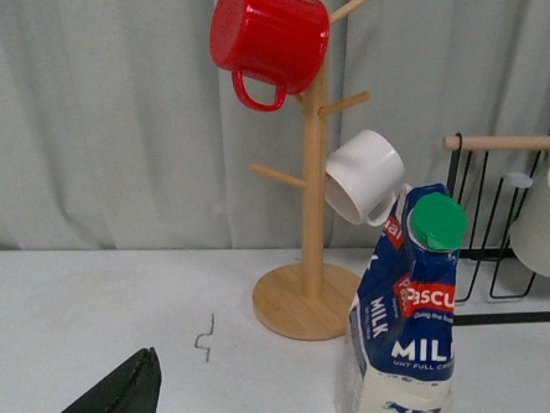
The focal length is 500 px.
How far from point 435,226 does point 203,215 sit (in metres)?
0.380

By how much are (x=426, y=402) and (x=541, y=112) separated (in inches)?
15.38

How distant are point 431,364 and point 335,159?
24.6 centimetres

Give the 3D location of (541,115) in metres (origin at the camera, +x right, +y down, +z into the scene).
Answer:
(0.299, -0.102, 0.544)

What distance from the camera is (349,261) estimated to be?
610 millimetres

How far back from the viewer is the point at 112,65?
1.629 ft

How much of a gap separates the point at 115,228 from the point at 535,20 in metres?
0.513

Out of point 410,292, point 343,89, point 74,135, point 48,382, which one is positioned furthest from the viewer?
point 74,135

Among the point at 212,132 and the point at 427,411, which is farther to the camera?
the point at 212,132

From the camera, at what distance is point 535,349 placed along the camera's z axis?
0.460 m

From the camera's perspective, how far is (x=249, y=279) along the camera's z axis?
58.0 centimetres

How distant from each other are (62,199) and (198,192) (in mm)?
161

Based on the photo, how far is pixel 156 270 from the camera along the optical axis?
0.602 meters

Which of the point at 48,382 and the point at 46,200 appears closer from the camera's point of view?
the point at 48,382

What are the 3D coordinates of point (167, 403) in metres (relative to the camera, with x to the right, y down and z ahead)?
(-0.092, 0.168, 0.415)

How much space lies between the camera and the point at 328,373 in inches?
17.32

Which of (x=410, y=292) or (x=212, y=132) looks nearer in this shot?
(x=410, y=292)

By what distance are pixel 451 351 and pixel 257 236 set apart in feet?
1.209

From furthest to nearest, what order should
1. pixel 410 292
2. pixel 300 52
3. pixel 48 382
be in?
pixel 48 382 > pixel 300 52 > pixel 410 292

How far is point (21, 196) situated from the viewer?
58.5 cm

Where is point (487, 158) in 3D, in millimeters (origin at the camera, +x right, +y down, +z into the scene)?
(231, -53, 529)

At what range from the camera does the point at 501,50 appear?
504 millimetres

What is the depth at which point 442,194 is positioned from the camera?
275mm
